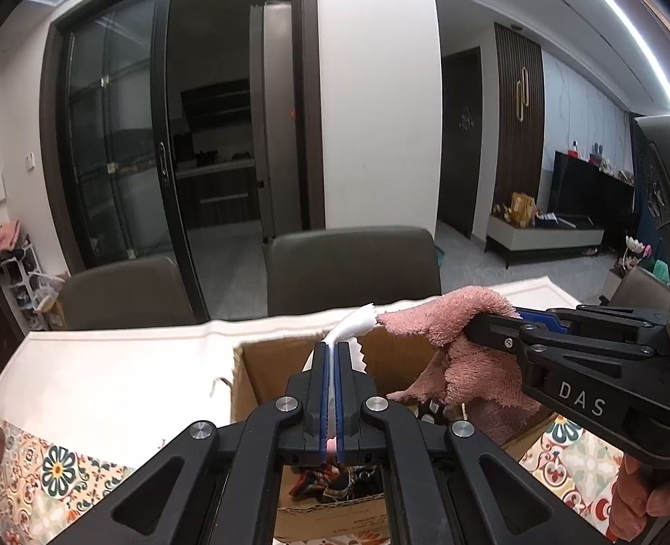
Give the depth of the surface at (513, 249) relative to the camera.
204.2 cm
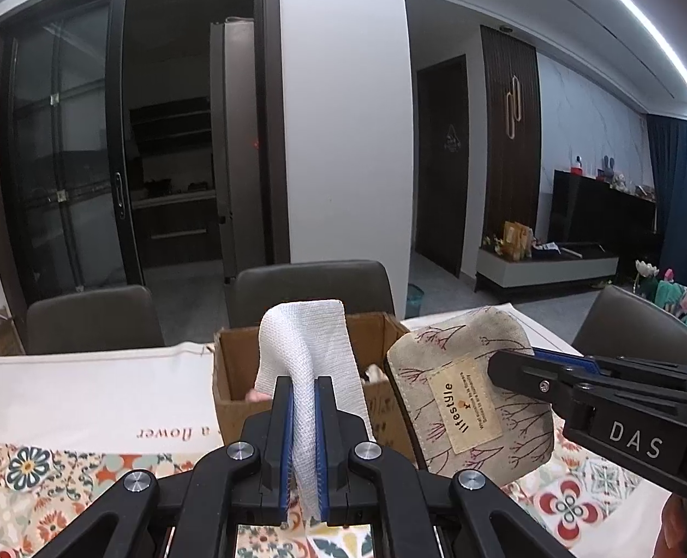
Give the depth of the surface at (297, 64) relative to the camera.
120.6 cm
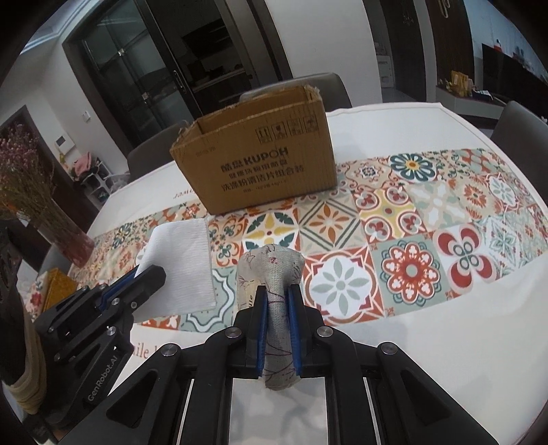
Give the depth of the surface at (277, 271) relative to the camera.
11.6 cm
